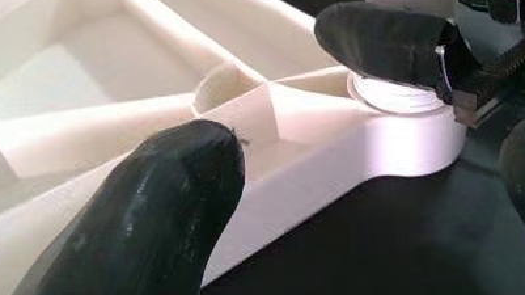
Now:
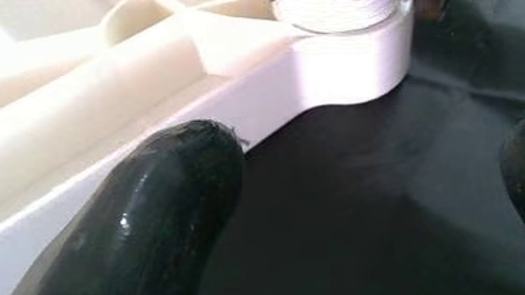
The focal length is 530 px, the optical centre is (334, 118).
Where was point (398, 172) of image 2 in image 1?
[450, 249]
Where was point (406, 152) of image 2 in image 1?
[458, 230]
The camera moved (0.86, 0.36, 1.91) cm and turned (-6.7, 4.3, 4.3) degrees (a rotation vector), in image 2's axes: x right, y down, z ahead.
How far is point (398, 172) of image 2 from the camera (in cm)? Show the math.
Match in image 1: (450, 249)
Lens distortion: small
With the camera's turn undone = (450, 249) rotated by (6.7, -4.3, -4.3) degrees = (414, 176)
Disparity in x = 414 - 398 = 16 px
Pixels from centre = 414 - 334 = 80 px
Depth = (focal length × move right - pixels from centre × move ahead) / disparity = (530 × 0.86 - 80 × 1.91) / 16 = (455.8 - 152.8) / 16 = 303 / 16 = 18.9 cm
